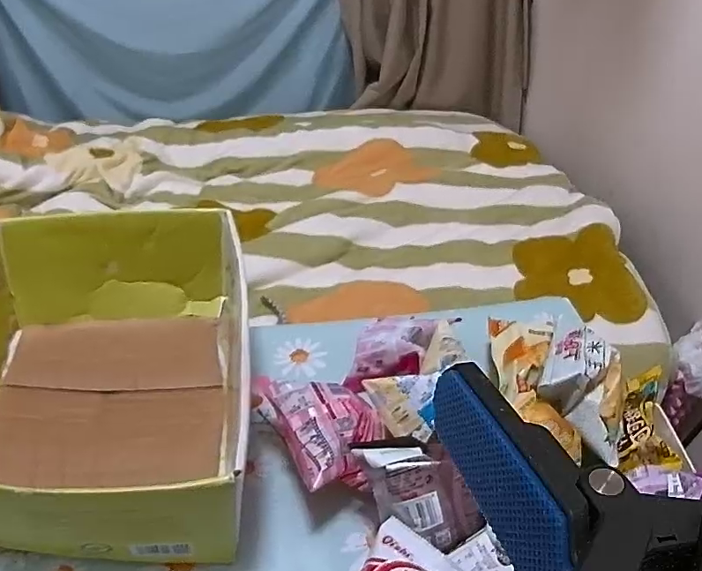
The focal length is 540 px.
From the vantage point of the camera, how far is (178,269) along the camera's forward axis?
55.0cm

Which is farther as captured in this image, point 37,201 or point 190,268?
point 37,201

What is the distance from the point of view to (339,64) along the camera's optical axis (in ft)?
5.61

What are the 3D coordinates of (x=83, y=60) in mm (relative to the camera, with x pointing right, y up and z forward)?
(-846, 727, 1489)

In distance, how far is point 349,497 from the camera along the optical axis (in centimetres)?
42.7

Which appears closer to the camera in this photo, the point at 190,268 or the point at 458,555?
the point at 458,555

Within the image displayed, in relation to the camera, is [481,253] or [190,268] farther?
[481,253]

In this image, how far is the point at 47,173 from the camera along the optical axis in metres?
1.07

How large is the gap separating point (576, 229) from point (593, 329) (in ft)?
0.89

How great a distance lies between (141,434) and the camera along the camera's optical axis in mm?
447

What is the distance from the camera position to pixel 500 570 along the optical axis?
30.2 centimetres

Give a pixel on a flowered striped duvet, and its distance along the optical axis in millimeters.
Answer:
[298, 206], 1091 millimeters

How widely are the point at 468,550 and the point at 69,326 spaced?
0.45m

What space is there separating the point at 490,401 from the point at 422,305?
2.617ft

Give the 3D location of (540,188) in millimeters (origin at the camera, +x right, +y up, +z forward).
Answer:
(448, 206, 1197)

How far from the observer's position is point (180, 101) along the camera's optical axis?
1.66 m

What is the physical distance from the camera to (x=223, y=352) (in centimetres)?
53.6

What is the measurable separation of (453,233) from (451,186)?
0.575 ft

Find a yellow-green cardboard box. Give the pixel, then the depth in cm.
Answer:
[85,514], 28.6 cm
